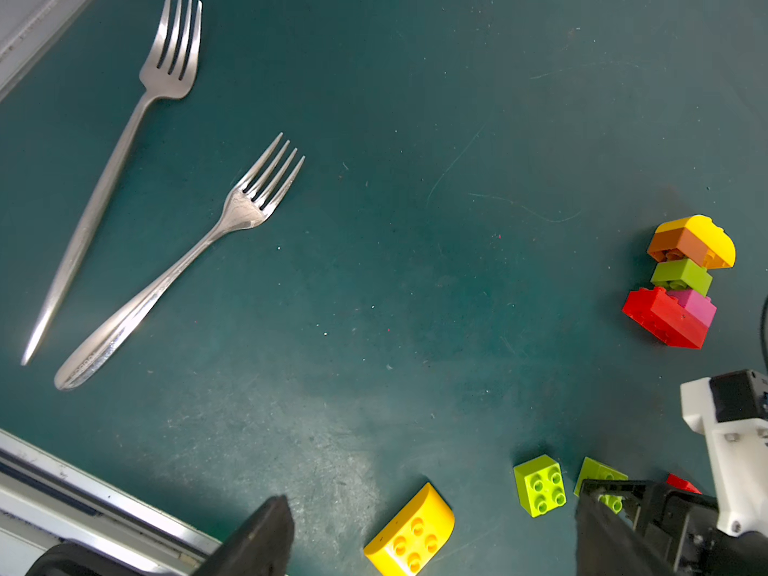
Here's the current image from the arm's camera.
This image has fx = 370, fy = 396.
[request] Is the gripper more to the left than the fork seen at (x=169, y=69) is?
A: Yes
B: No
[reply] B
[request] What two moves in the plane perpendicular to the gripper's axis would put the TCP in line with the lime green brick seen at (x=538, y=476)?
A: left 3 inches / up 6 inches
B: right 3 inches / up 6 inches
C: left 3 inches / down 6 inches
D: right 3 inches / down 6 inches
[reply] D
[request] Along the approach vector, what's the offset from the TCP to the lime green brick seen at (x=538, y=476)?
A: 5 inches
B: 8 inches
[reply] A
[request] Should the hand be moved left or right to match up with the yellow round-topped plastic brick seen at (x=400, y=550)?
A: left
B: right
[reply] A
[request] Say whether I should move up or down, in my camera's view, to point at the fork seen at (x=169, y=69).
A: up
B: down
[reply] A
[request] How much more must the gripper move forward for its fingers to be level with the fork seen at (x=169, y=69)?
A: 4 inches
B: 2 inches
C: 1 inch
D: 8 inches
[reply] D
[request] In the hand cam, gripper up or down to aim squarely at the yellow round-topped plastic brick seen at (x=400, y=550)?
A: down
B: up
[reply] A
